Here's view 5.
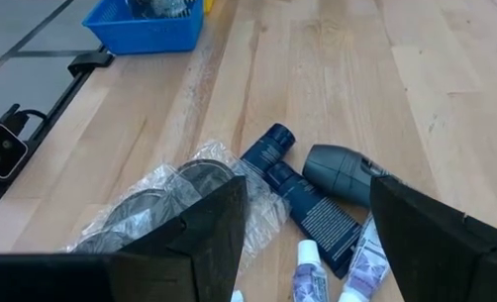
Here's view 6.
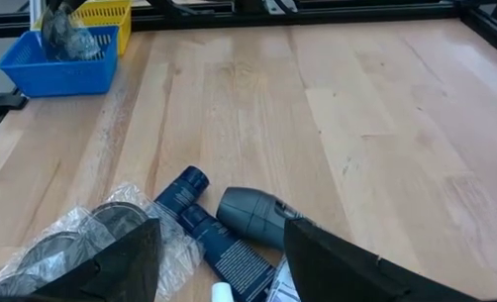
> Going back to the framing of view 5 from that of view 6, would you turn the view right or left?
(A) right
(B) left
(B) left
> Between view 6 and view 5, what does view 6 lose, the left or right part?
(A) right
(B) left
(B) left
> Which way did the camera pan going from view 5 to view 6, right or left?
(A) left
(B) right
(B) right
